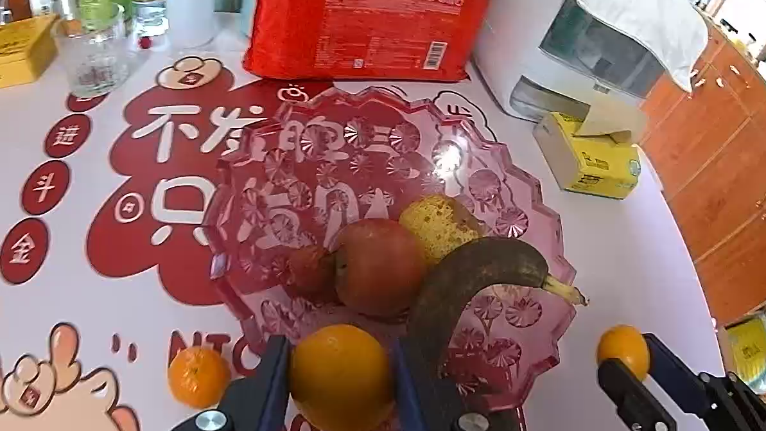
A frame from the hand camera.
Tell me if the red round fruit at (378, 261) would slide into a 30 mm opening without touching the sides. True or false?
False

For this image, determine the depth of the red round fruit at (378, 261).
Looking through the camera, the red round fruit at (378, 261) is about 253 mm away.

